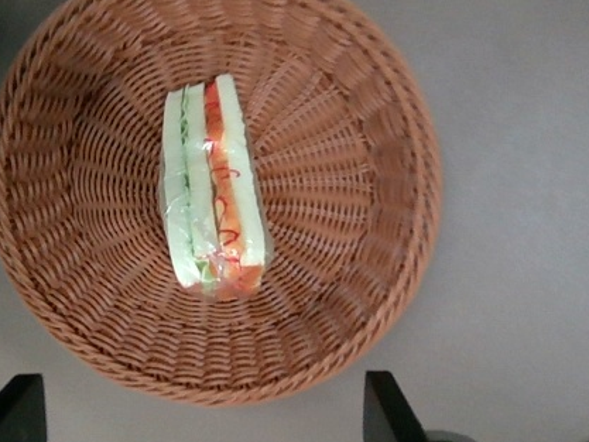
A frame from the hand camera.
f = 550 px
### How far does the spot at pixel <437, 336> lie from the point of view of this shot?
42.2 cm

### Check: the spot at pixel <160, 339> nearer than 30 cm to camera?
no

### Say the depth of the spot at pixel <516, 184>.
39.2 cm

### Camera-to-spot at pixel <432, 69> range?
37.5 cm

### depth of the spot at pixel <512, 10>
36.4 cm

